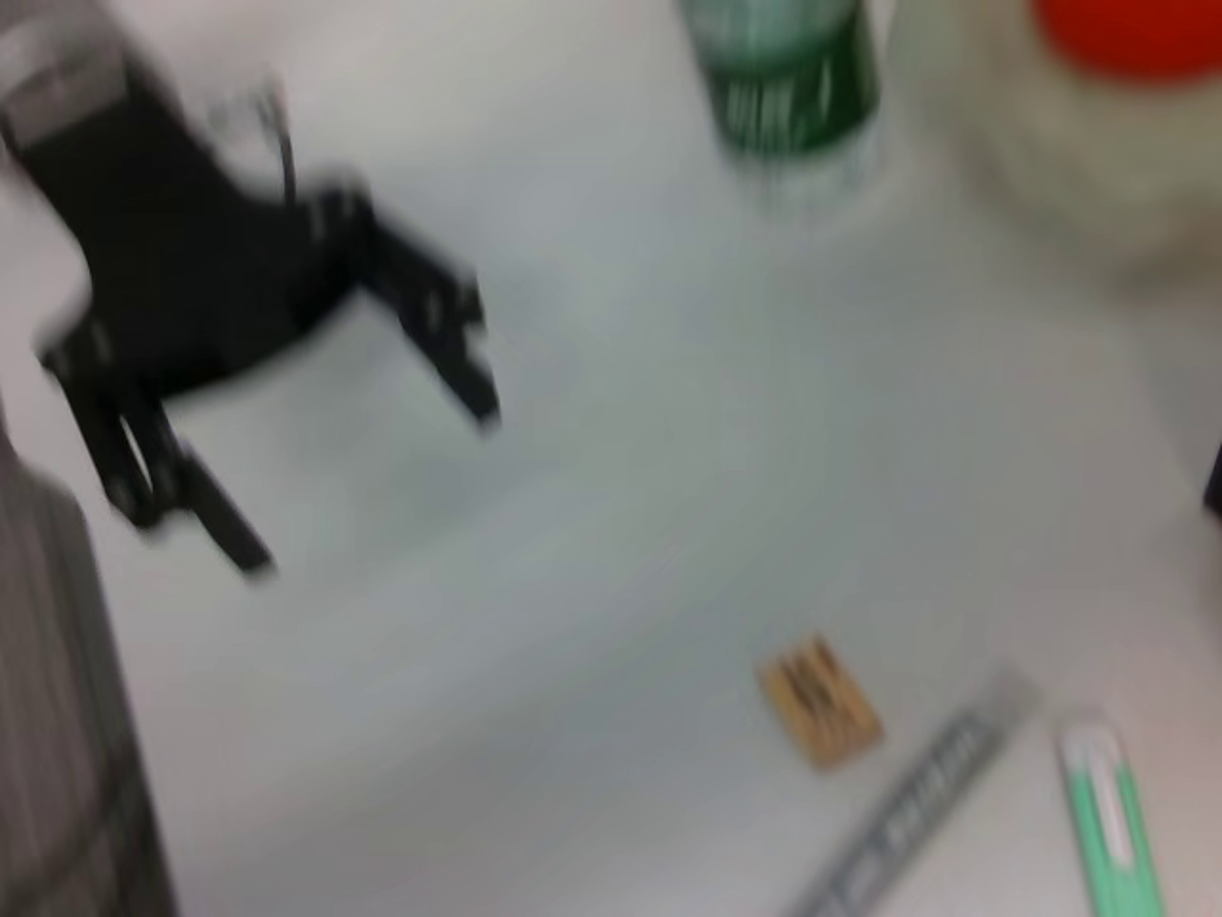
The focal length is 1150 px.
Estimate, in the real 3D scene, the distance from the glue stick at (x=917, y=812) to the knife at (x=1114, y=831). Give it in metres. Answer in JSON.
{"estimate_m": 0.047}
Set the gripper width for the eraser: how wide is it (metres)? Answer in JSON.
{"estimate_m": 0.024}
